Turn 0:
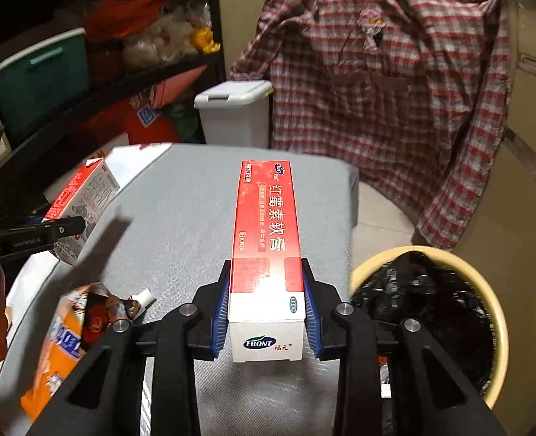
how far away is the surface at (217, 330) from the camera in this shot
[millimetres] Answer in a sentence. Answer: I'd estimate 73 mm.
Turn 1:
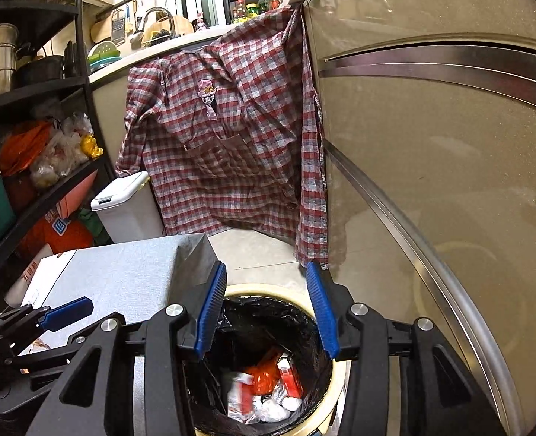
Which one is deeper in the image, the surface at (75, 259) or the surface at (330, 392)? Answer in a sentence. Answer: It would be the surface at (75, 259).
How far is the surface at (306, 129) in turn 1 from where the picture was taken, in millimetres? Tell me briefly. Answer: 504 mm.
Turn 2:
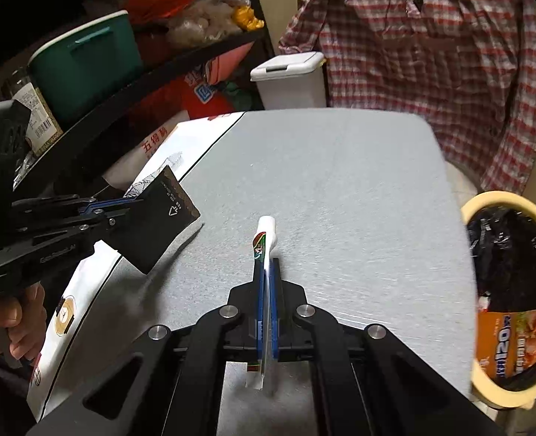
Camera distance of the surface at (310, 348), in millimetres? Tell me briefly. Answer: Looks like 66 mm.
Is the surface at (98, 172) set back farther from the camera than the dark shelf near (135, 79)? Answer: yes
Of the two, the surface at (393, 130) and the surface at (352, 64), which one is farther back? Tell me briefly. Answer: The surface at (352, 64).
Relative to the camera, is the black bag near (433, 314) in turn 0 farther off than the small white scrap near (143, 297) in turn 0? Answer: yes
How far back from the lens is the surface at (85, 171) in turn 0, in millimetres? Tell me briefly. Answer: Looks like 191 mm.
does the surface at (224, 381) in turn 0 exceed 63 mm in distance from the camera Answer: yes
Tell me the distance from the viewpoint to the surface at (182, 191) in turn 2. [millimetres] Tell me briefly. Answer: Looks like 198 mm.
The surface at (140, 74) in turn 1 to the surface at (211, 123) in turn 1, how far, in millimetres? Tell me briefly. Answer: Around 367 mm, point to point.
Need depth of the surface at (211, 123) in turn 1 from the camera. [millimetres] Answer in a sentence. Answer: I'd say 736 mm.
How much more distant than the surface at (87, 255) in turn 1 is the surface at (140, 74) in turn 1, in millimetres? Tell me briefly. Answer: 189 mm behind.
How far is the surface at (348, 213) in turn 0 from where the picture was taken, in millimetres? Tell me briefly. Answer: Maybe 278 mm.
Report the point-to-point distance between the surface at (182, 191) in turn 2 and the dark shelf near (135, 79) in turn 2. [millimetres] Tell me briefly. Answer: Estimated: 299 mm.
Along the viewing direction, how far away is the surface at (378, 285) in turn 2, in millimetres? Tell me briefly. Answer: Maybe 157 mm.
